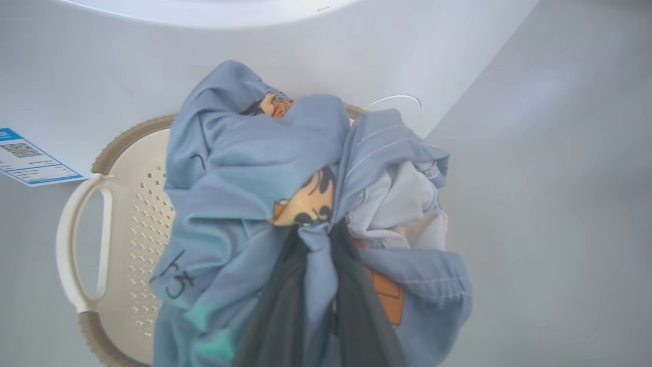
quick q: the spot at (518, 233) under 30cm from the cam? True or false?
false

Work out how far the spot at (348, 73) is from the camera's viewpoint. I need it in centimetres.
26.3cm

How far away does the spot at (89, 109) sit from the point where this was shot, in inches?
8.7in

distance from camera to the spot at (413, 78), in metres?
0.294m

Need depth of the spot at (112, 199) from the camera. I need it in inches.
9.0in

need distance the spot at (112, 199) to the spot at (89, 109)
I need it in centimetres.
8.4cm

